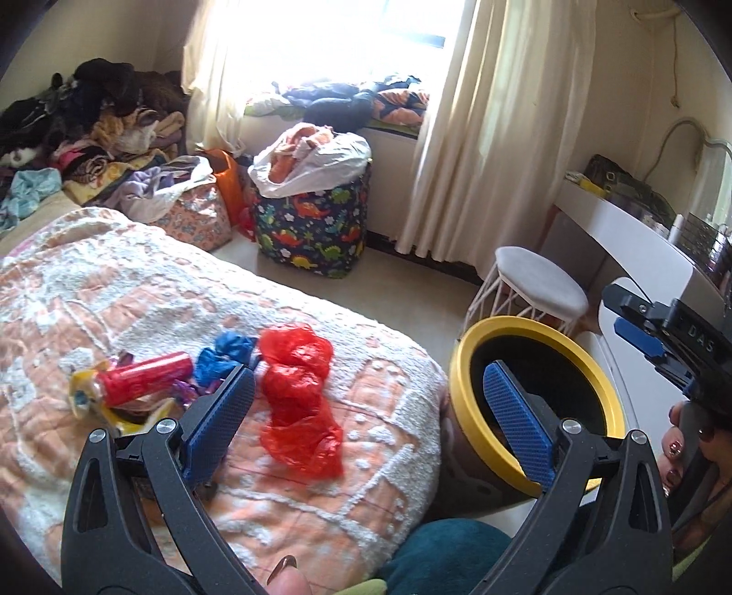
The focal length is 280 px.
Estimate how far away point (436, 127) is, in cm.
97.6
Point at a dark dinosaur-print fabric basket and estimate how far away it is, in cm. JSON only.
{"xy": [316, 232], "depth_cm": 108.7}
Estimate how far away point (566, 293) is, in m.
0.67
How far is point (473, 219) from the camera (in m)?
1.22
